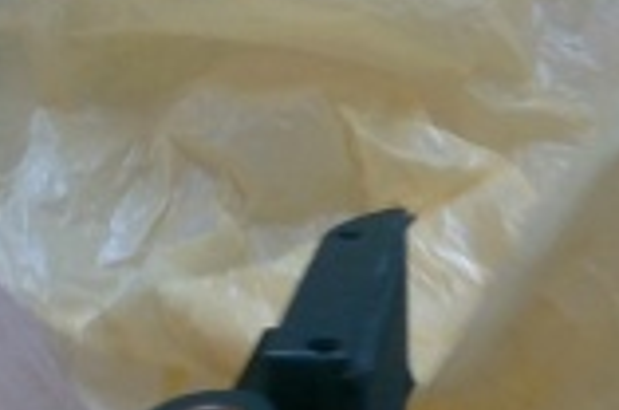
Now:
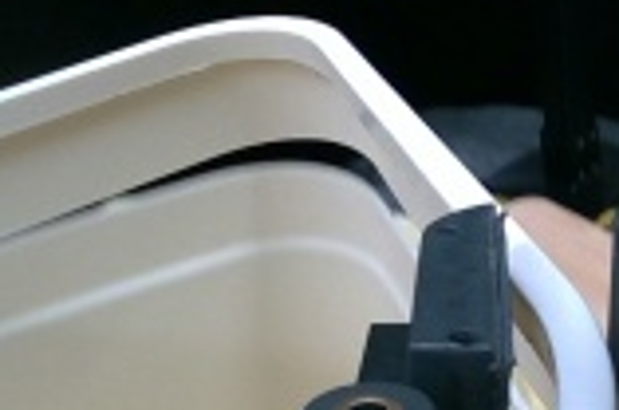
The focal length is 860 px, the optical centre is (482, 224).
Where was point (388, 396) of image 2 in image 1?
on the gripper
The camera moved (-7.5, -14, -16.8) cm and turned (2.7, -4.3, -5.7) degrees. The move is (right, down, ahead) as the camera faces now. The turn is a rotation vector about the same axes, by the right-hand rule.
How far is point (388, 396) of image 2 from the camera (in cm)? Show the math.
Match in image 1: it moves with the camera, so can't triangulate
Depth by eye ~ 7.2 cm
